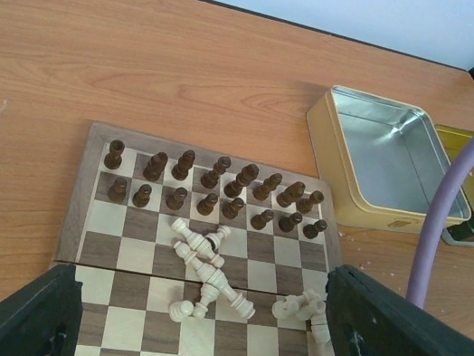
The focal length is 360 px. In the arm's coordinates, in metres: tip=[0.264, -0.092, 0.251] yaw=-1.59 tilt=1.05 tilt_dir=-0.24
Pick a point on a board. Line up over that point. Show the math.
Board: pixel (118, 239)
Spot straight below the gripper: (104, 350)
Gap right in the picture ~ 0.000 m
Gap up in the picture ~ 0.086 m
Picture right, in the arm's axes = (cos(yaw), sin(yaw)) = (cos(-1.59), sin(-1.59)) = (-0.019, -1.000)
Picture up, in the arm's axes = (-sin(yaw), cos(yaw)) = (1.000, -0.019)
Move = gap right * picture right + gap up * picture up = 0.000 * (-0.019, -1.000) + 0.086 * (1.000, -0.019) = (0.086, -0.002) m
New position = tip + move = (0.264, -0.092) + (0.086, -0.002) = (0.350, -0.094) m
Distance to move = sqrt(0.086**2 + (-0.002)**2) = 0.086 m
Lined up before the move (within 0.02 m)? 0.086 >= 0.02, so no
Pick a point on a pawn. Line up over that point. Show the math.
Pawn: pixel (261, 218)
Spot straight below the gripper: (104, 350)
Gap right in the picture ~ 0.134 m
Gap up in the picture ~ 0.118 m
Picture right, in the arm's axes = (cos(yaw), sin(yaw)) = (cos(-1.59), sin(-1.59)) = (-0.019, -1.000)
Picture up, in the arm's axes = (-sin(yaw), cos(yaw)) = (1.000, -0.019)
Move = gap right * picture right + gap up * picture up = 0.134 * (-0.019, -1.000) + 0.118 * (1.000, -0.019) = (0.115, -0.136) m
New position = tip + move = (0.264, -0.092) + (0.115, -0.136) = (0.379, -0.228) m
Distance to move = sqrt(0.115**2 + (-0.136)**2) = 0.178 m
Lined up before the move (within 0.02 m)? 0.178 >= 0.02, so no
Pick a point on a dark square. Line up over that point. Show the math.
Dark square: pixel (100, 248)
Spot straight below the gripper: (104, 350)
Gap right in the picture ~ -0.014 m
Gap up in the picture ~ 0.076 m
Picture right, in the arm's axes = (cos(yaw), sin(yaw)) = (cos(-1.59), sin(-1.59)) = (-0.019, -1.000)
Picture up, in the arm's axes = (-sin(yaw), cos(yaw)) = (1.000, -0.019)
Move = gap right * picture right + gap up * picture up = -0.014 * (-0.019, -1.000) + 0.076 * (1.000, -0.019) = (0.076, 0.013) m
New position = tip + move = (0.264, -0.092) + (0.076, 0.013) = (0.340, -0.079) m
Distance to move = sqrt(0.076**2 + 0.013**2) = 0.077 m
Lined up before the move (within 0.02 m)? 0.077 >= 0.02, so no
